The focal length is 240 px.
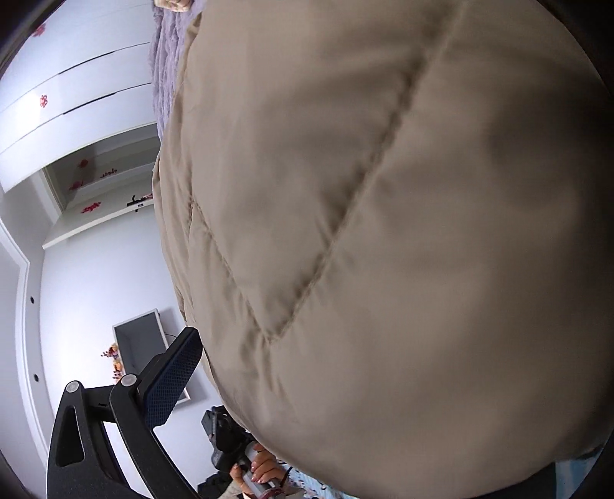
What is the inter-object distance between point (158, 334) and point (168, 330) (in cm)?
10.1

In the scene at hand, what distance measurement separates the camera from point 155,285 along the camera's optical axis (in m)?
1.70

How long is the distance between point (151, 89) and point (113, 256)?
150.0 cm

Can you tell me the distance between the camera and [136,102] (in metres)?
1.20

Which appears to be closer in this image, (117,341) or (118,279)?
(117,341)

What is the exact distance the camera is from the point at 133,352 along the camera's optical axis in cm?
131.9

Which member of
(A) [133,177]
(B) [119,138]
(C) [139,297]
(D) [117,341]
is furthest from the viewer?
(B) [119,138]

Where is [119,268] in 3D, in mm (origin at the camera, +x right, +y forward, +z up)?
(-1614, 1650, -52)

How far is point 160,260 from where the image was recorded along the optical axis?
182.7 centimetres

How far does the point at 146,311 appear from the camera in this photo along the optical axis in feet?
5.12

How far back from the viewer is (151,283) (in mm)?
1694

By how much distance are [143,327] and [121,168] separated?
2.74 meters

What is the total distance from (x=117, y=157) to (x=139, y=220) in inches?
86.29

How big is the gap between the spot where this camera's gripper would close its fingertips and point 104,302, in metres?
2.13

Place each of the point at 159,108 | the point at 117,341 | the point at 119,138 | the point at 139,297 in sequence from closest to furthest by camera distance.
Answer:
the point at 159,108 < the point at 117,341 < the point at 139,297 < the point at 119,138

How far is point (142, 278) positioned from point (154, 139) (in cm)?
292.7

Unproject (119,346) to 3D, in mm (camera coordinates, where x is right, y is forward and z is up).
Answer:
(-1363, 1303, -635)

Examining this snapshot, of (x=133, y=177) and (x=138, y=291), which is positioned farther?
(x=133, y=177)

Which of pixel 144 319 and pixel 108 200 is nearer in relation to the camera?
pixel 144 319

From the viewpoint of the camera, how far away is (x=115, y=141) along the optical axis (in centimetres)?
261.1

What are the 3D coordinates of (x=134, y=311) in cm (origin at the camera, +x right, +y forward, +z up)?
(-132.6, 151.9, -39.6)

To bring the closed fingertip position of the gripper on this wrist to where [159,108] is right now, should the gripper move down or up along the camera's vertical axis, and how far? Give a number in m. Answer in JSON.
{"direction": "up", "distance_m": 0.616}

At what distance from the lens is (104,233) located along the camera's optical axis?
1.75 metres

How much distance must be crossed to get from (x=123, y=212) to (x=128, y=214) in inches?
12.84

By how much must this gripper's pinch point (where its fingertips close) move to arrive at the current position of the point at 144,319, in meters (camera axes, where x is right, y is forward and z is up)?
(-1.191, 1.352, -0.400)

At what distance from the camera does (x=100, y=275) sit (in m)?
1.55
